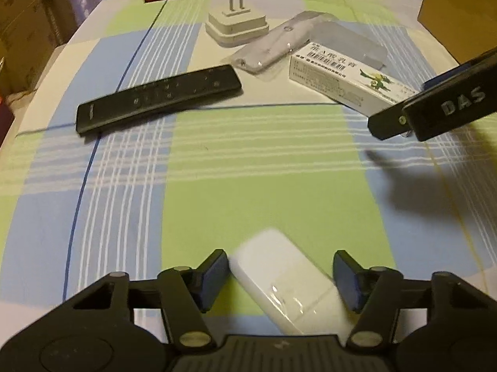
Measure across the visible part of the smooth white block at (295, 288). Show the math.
Actual span ≈ 3.6 cm
Edge pixels: (267, 315), (318, 268)
Apparent span = √((318 - 267)² + (315 - 268)²) = 69 px
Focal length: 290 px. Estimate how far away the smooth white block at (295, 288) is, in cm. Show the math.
Distance from the camera = focal length × actual span / apparent span = 290 × 3.6 / 69 = 15.1 cm
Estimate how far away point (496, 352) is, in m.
0.045
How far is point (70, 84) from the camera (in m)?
0.254
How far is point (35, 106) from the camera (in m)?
0.235
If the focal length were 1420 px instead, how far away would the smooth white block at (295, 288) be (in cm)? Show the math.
Distance from the camera = focal length × actual span / apparent span = 1420 × 3.6 / 69 = 74.1 cm
